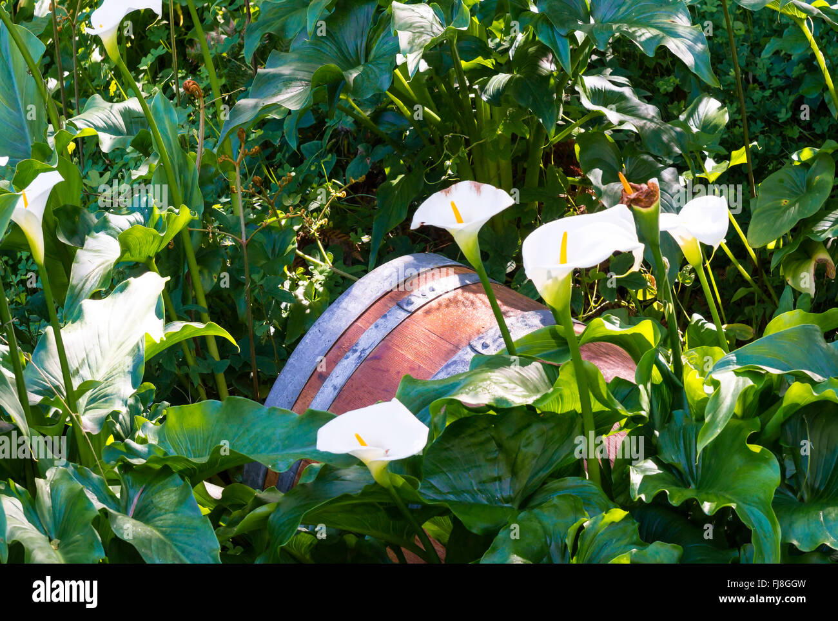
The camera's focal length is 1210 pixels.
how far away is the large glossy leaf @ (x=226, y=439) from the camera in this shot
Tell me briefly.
Looks like 171 cm.
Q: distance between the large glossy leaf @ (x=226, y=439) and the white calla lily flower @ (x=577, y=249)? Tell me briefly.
Roughly 57 cm in a straight line.
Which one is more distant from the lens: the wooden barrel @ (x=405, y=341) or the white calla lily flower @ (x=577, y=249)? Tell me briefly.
The more distant is the wooden barrel.
